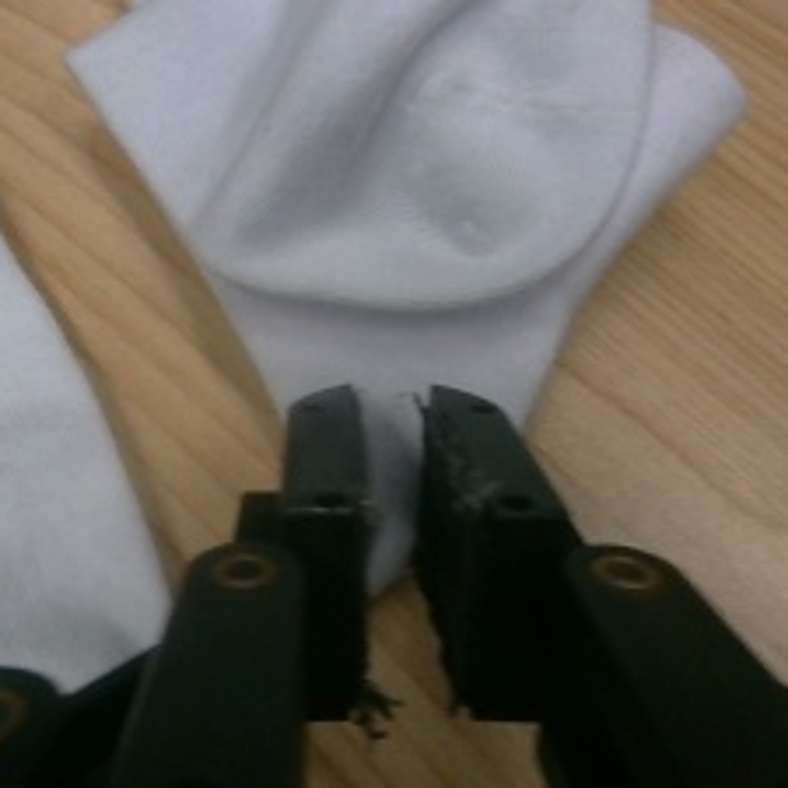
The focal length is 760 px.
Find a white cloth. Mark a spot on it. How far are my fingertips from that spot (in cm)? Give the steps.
Where the fingertips would meet: at (374, 464), depth ≈ 11.2 cm
White cloth: at (411, 155), depth ≈ 10.8 cm
Forward = object depth - fingertip depth = 10.8 - 11.2 = -0.4 cm
Right of the fingertips ≈ 0.5 cm
Down from the fingertips ≈ -4.4 cm
Straight-line distance = √(forward² + right² + down²) = √((-0.4)² + 0.5² + (-4.4)²) = 4.4 cm
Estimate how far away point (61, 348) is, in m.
0.116
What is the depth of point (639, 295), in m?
0.128
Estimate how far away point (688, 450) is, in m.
0.122
